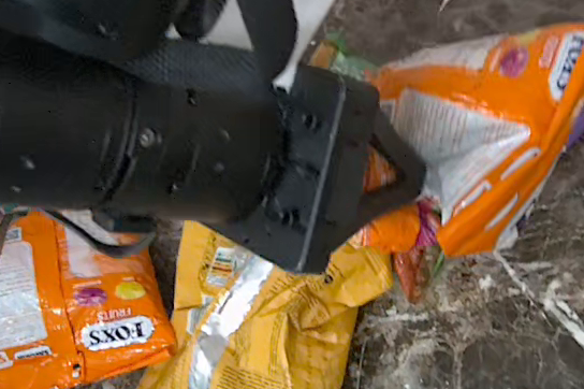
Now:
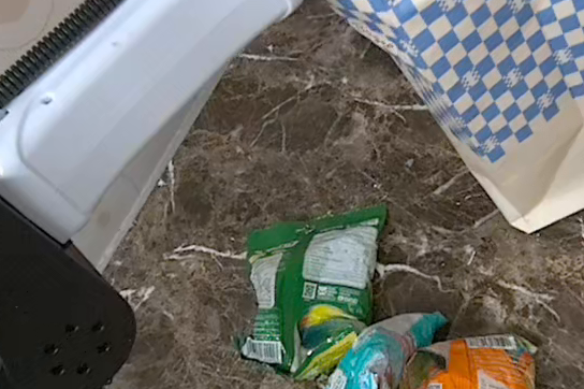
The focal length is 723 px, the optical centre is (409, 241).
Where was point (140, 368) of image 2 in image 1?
out of view
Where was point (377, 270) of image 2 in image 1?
out of view
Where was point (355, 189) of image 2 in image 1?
out of view
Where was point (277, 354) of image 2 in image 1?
out of view
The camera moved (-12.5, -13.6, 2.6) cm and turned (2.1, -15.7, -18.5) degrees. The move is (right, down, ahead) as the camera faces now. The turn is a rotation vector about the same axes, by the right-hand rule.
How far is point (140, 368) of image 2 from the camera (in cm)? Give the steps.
Match in image 1: out of view, so can't triangulate
Depth ≈ 68.8 cm
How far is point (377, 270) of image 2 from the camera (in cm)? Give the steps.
Match in image 1: out of view, so can't triangulate
Depth ≈ 63.3 cm
